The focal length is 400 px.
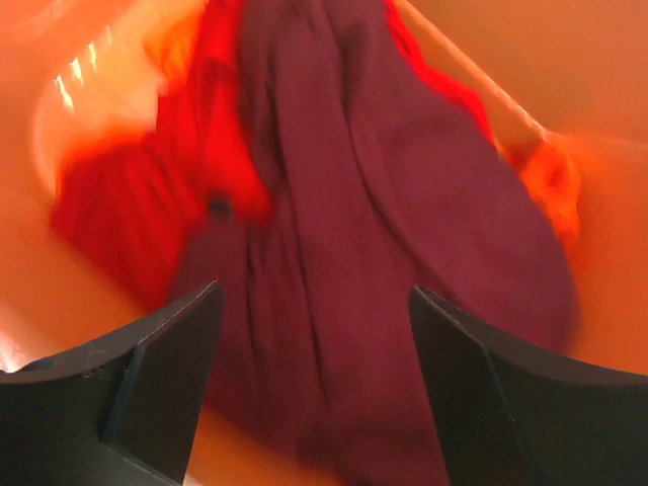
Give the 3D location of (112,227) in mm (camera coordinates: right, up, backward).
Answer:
(-114, 11, -222)

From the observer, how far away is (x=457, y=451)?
10.0cm

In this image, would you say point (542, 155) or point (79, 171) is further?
point (542, 155)

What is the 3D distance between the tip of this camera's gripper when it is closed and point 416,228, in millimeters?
107

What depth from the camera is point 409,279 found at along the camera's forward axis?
22.9cm

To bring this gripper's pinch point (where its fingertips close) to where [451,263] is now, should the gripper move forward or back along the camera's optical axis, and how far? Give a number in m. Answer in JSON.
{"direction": "forward", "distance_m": 0.080}

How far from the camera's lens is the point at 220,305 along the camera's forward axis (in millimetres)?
155

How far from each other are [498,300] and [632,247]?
0.270 feet

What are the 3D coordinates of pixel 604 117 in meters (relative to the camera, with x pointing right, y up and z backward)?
(0.168, 0.075, -0.228)

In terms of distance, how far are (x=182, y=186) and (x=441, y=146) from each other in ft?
0.533

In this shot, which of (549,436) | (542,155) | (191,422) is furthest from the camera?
(542,155)

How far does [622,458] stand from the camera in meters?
0.051

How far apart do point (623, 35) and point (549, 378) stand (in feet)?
0.704

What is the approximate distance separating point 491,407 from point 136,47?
0.973 ft

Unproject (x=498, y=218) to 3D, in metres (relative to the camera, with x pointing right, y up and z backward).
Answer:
(0.111, 0.017, -0.241)

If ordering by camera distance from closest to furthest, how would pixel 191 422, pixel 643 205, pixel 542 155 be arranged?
1. pixel 191 422
2. pixel 643 205
3. pixel 542 155

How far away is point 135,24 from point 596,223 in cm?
32.4

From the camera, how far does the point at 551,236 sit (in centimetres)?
23.9

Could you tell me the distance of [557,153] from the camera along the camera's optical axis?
0.258 metres

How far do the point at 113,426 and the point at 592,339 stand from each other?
0.782ft

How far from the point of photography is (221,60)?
243mm

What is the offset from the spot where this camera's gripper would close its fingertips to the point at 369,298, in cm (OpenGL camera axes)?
(3.1, -1.0, -7.1)

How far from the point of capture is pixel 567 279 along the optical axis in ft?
0.758

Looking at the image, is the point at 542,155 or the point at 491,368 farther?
the point at 542,155

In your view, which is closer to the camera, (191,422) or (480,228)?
(191,422)

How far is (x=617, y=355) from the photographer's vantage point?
0.202 metres

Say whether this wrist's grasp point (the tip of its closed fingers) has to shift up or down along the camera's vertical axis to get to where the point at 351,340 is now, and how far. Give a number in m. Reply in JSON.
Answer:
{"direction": "down", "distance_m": 0.032}
